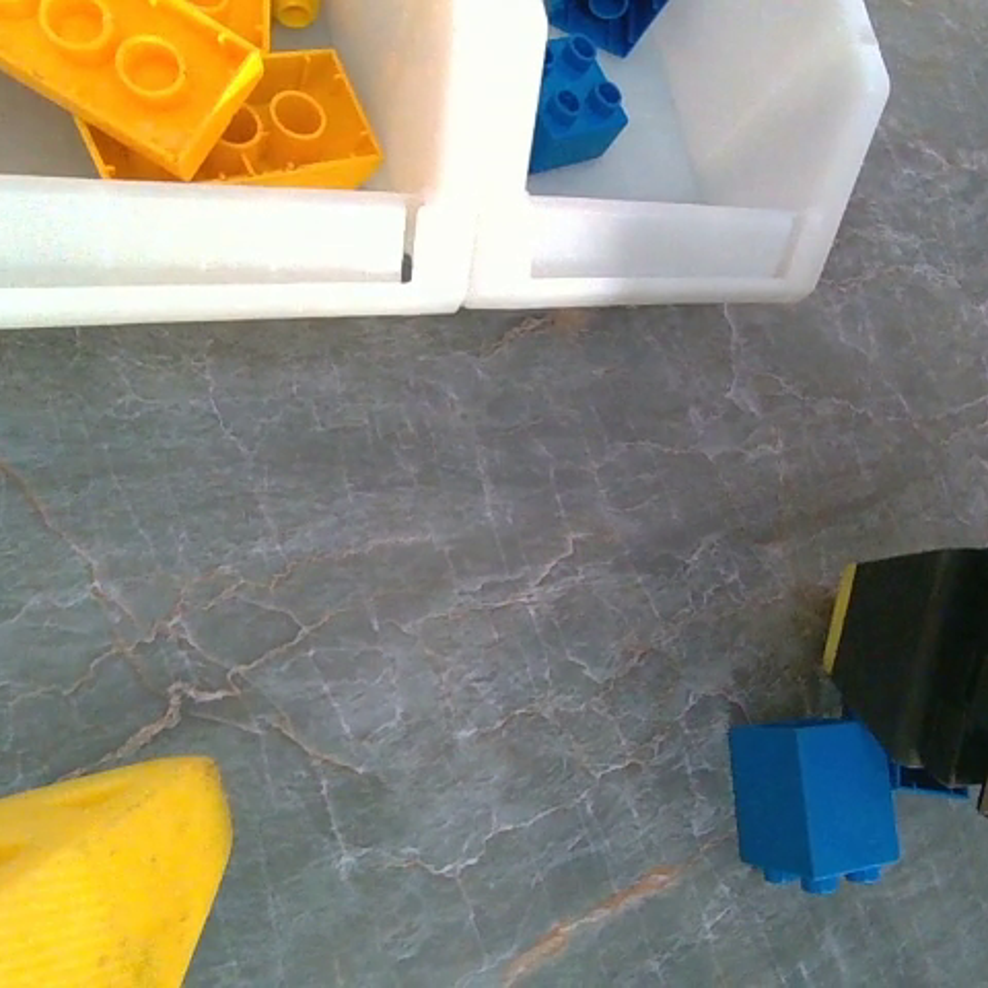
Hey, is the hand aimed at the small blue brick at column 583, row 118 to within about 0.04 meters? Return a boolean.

False

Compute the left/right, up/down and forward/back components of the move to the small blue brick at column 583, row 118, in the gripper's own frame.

0.012 meters to the left / 0.069 meters up / 0.205 meters forward

